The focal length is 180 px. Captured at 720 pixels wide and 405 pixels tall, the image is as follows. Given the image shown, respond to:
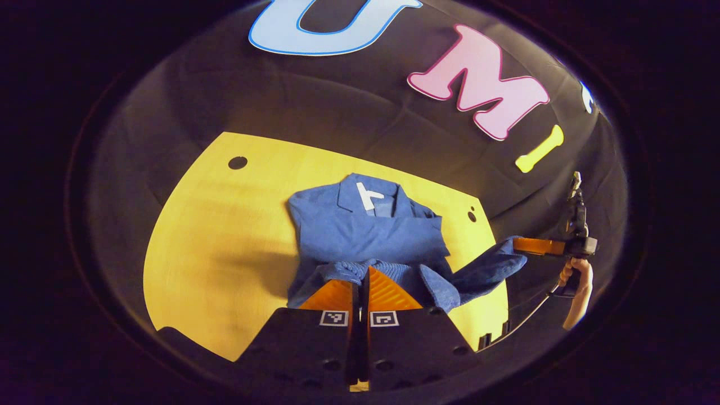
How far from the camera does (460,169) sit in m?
0.57

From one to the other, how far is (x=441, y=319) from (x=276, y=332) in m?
0.08

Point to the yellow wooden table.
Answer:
(214, 236)

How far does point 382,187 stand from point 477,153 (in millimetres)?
359

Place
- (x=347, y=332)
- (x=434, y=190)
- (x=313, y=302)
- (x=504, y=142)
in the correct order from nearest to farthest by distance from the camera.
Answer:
(x=347, y=332) < (x=313, y=302) < (x=504, y=142) < (x=434, y=190)

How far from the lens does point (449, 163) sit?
555 mm

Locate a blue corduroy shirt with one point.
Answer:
[365, 236]

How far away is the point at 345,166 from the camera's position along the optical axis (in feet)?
1.81

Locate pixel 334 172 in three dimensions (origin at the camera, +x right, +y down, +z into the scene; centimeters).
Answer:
(-7.6, -12.1, 52.6)

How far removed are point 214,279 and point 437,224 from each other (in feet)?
2.03

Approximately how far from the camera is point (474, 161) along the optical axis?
1.709ft

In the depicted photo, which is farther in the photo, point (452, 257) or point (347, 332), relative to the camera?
point (452, 257)

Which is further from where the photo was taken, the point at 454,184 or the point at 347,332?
the point at 454,184

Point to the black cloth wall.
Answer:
(337,112)

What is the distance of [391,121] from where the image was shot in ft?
1.37

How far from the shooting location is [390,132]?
454mm

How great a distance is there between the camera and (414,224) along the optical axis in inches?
19.38

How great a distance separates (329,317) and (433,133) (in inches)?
20.54

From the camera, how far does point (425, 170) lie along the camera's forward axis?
60.1 centimetres

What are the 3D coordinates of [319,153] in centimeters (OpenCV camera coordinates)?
(-12.7, -19.8, 53.8)
